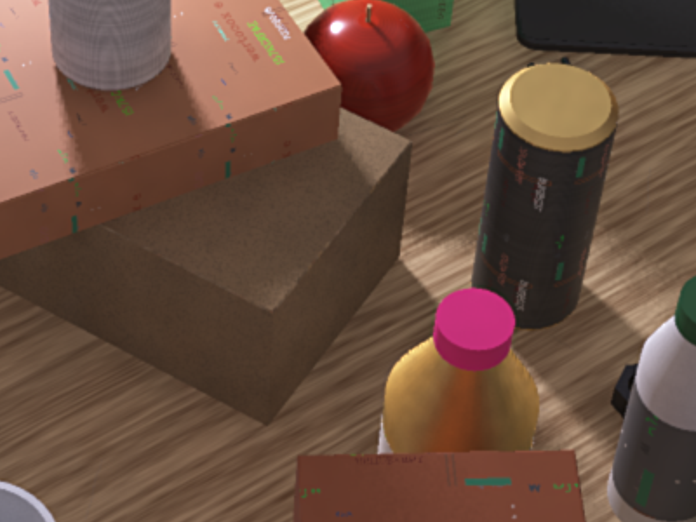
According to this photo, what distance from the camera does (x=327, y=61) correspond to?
3.469ft

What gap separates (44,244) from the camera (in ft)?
3.213

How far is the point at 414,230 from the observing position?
1.063m

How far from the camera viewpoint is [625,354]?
102.1 centimetres

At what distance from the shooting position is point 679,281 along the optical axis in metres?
1.052

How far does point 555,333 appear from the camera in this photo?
1.027m

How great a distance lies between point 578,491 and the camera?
0.772 meters

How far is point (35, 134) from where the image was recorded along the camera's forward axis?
92.9 cm

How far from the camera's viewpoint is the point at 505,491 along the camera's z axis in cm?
77.1
